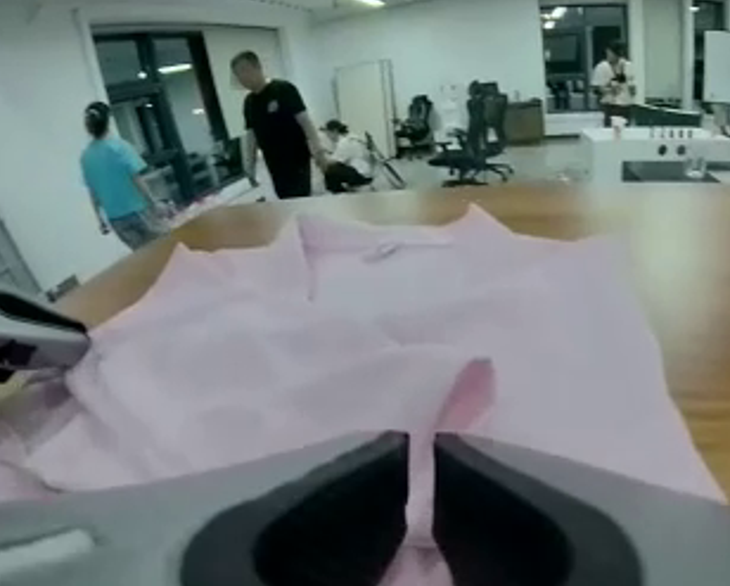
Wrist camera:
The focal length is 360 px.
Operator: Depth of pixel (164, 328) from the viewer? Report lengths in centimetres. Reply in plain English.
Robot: It's about 32 cm away.
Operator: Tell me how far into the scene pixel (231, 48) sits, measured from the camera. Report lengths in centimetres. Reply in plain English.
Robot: 437 cm, roughly.
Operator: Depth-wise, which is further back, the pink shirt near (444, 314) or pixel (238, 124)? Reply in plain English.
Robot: pixel (238, 124)
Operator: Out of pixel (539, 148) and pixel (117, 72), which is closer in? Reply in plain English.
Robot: Pretty sure it's pixel (117, 72).
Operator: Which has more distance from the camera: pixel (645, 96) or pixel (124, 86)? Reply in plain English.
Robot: Pixel (645, 96) lies farther out.
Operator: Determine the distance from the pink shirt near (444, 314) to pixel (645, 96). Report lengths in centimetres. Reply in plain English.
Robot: Approximately 647 cm.
